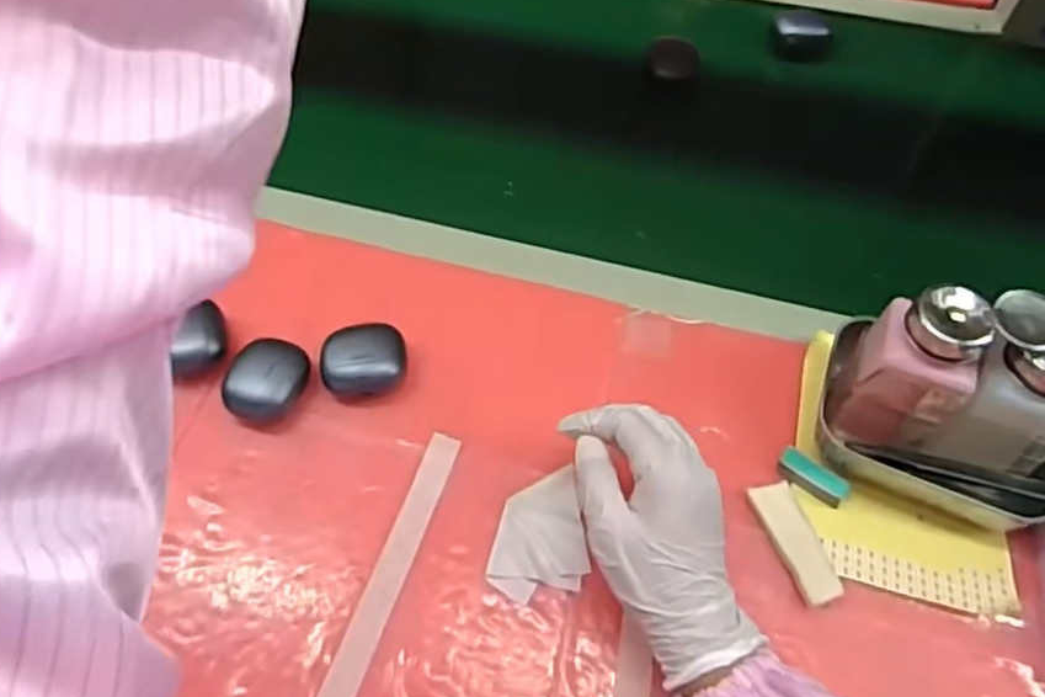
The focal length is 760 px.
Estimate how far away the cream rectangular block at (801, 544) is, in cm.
45.2
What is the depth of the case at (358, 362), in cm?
52.3
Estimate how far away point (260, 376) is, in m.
0.499
